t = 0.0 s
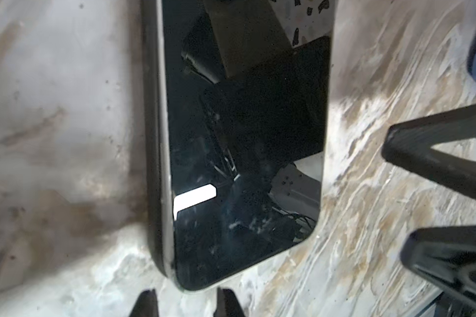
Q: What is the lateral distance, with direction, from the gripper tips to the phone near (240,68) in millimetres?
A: right 18
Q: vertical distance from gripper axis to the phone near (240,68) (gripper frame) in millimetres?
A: up 53
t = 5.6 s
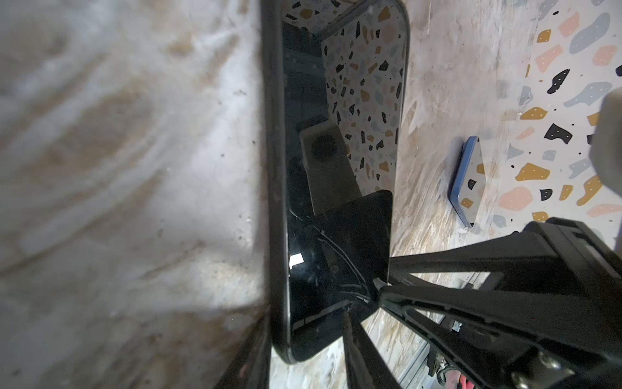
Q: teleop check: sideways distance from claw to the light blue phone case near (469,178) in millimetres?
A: right 187
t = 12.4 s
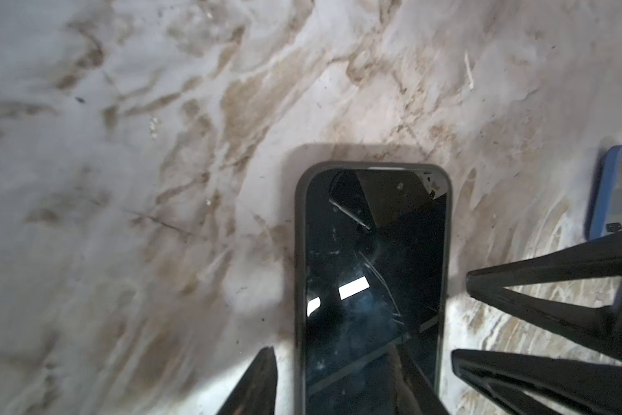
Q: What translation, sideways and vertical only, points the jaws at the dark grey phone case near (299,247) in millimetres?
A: left 12, then up 28
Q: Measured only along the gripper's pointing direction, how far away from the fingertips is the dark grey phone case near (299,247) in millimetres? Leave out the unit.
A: 25
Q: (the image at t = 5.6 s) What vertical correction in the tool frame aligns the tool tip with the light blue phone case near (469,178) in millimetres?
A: up 1
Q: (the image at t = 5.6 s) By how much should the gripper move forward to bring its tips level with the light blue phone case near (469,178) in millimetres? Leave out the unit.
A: 169
